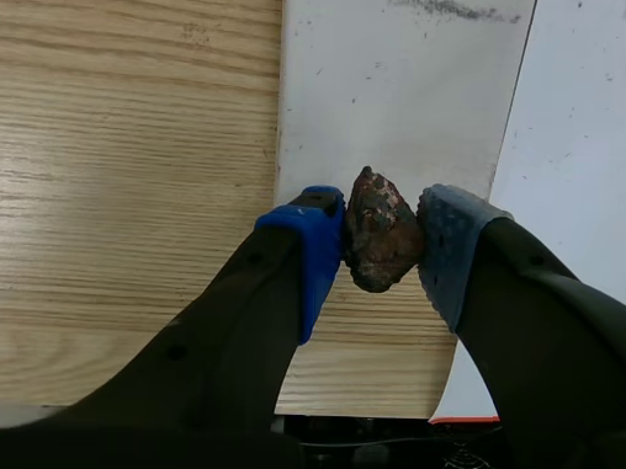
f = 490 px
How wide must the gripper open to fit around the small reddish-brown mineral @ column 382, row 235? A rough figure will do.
2 centimeters.

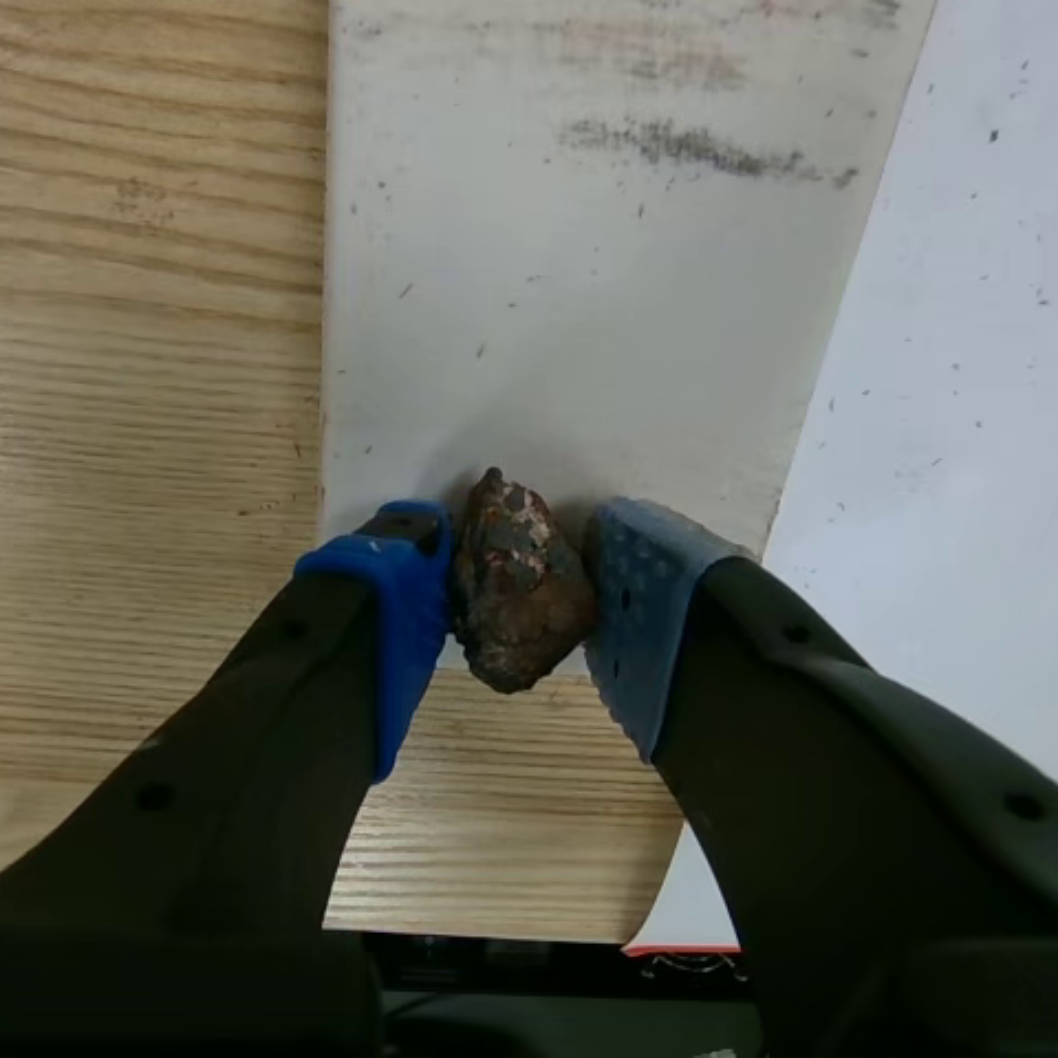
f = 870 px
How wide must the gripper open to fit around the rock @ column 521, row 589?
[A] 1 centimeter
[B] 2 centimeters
B

